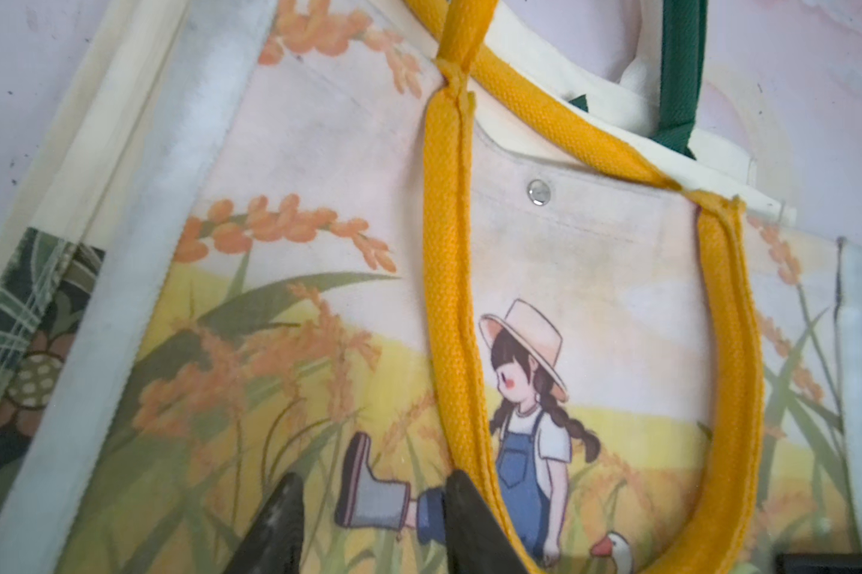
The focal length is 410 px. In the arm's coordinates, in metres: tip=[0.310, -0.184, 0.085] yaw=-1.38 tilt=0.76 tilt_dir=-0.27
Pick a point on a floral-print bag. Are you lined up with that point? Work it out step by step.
Floral-print bag: at (13, 380)
Where the gripper would land if lowered vertically: (325, 455)
Error right in the picture: about -0.088 m
Error up in the picture: about 0.024 m
Picture right, in the arm's axes = (cos(yaw), sin(yaw)) = (cos(-1.38), sin(-1.38)) = (0.190, -0.982)
Picture up, in the arm's axes = (-sin(yaw), cos(yaw)) = (0.982, 0.190)
Move = error right * picture right + error up * picture up = -0.088 * (0.190, -0.982) + 0.024 * (0.982, 0.190) = (0.007, 0.091) m
Goal = tip + move = (0.310, -0.184) + (0.007, 0.091) = (0.317, -0.093) m
Length of the move = sqrt(0.007^2 + 0.091^2) = 0.091 m
Lined up (within 0.02 m)? 0.091 >= 0.02, so no
